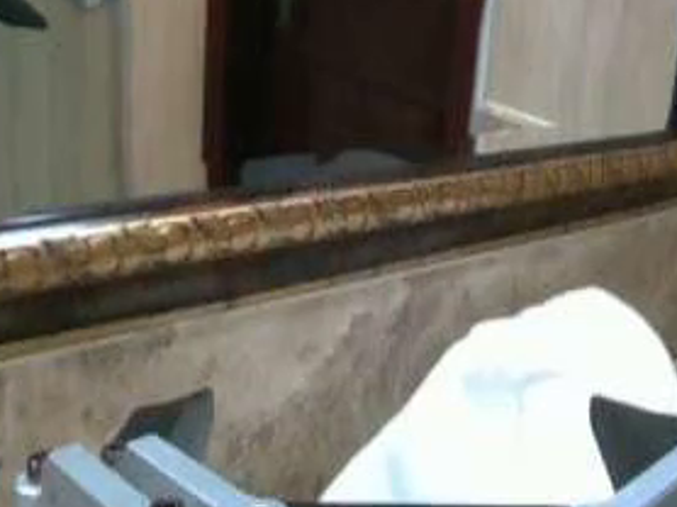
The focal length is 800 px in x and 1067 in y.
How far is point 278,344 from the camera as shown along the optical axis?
0.469 m

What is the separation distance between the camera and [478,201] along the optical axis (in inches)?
21.70

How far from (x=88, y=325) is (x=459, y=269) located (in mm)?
256

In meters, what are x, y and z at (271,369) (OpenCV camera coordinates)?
(-0.038, 0.049, 0.468)

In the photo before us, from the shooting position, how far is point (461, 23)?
1078 millimetres

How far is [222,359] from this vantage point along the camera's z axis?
44.6 cm

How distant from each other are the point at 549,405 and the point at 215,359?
0.588ft

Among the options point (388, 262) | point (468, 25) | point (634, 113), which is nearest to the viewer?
point (388, 262)

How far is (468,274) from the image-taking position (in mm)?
558

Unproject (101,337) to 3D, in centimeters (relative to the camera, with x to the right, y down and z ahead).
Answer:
(-11.7, 3.0, 40.1)

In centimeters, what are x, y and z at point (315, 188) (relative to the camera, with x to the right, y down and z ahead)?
(-1.3, -2.9, 46.6)

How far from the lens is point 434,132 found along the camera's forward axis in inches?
43.95

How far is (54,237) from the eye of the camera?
15.16 inches

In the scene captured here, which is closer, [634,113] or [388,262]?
[388,262]

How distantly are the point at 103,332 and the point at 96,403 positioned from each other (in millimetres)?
26

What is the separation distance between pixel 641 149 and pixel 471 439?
31.8 cm

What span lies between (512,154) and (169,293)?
0.863ft

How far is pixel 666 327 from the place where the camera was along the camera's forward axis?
72.9 centimetres

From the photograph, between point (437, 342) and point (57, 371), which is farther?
point (437, 342)

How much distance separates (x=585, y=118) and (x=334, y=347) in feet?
1.725

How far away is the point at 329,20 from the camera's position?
1264 millimetres

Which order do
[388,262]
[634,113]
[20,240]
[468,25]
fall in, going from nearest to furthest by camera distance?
1. [20,240]
2. [388,262]
3. [634,113]
4. [468,25]

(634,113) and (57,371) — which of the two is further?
(634,113)
